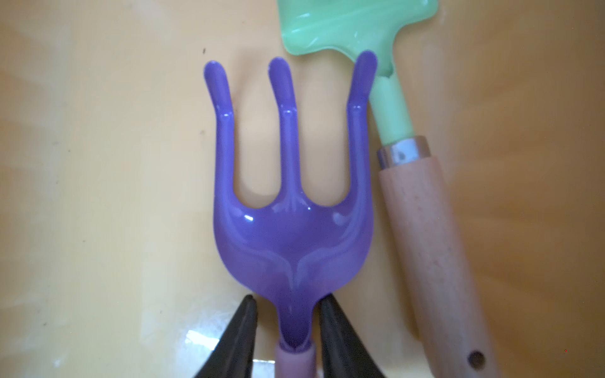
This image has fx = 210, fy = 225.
Looking at this photo, which side of the mint rake at <425, 245> holds the purple rake at <291, 236>, left or right?
left
If the mint rake at <425, 245> were mistakenly moved to exactly where the purple rake at <291, 236> is, would it shift to the left or right?
left
